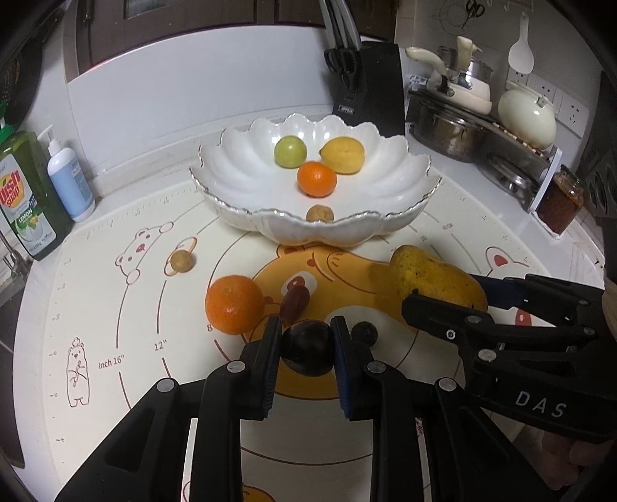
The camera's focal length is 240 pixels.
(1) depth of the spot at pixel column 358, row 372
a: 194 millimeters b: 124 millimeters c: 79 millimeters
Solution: c
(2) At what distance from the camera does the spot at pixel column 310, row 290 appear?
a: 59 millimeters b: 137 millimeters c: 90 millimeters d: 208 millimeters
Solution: d
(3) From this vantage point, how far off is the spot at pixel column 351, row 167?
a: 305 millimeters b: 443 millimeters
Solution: a
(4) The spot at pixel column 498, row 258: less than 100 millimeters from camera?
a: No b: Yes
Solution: a
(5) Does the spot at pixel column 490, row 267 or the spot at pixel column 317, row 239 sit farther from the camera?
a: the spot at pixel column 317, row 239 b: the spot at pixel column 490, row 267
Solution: b
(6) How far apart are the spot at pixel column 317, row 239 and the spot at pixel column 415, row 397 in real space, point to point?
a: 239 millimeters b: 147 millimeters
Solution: b
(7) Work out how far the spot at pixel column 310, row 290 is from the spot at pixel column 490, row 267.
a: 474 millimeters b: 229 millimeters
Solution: b
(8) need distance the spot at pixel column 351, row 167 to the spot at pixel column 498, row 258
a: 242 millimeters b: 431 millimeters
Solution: a
